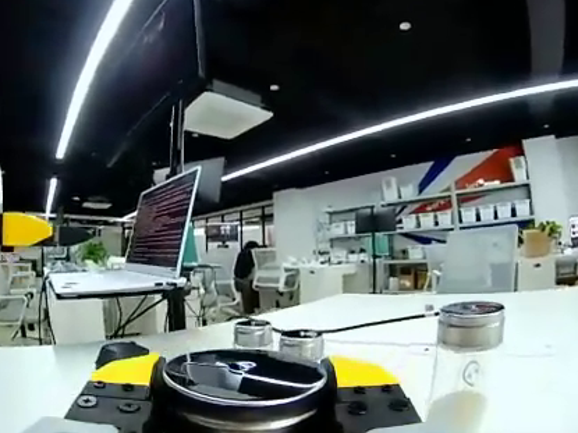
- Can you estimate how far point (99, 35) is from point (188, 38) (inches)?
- Roughly 74.3 in in a straight line.
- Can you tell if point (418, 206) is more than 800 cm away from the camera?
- no
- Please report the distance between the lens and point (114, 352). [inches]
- Roughly 13.1 in from the viewpoint.
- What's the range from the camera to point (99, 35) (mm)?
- Looks like 1561 mm.
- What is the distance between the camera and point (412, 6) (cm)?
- Somewhere near 189.7 cm.
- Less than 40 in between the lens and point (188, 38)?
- yes
